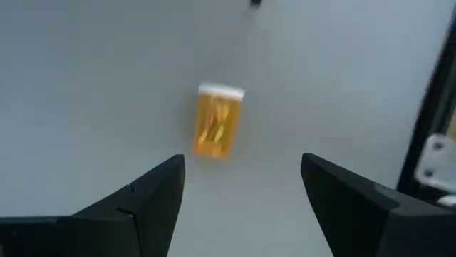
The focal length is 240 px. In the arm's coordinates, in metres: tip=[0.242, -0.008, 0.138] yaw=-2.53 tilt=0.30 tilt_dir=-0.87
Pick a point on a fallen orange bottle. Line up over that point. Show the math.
Fallen orange bottle: at (216, 128)
Spot straight below the gripper: (239, 134)
Gap right in the picture ≈ -0.024 m
Gap up in the picture ≈ 0.009 m
Picture right, in the arm's axes = (cos(yaw), sin(yaw)) = (cos(-2.53), sin(-2.53)) = (-0.819, -0.574)
Picture up, in the arm's axes = (-sin(yaw), cos(yaw)) = (0.574, -0.819)
Move = gap right × picture right + gap up × picture up = -0.024 × (-0.819, -0.574) + 0.009 × (0.574, -0.819) = (0.025, 0.006) m
New position = tip + move = (0.242, -0.008) + (0.025, 0.006) = (0.267, -0.002) m
Distance to move = √(0.025² + 0.006²) = 0.026 m
Lined up before moving (within 0.02 m)? 0.026 ≥ 0.02, so no
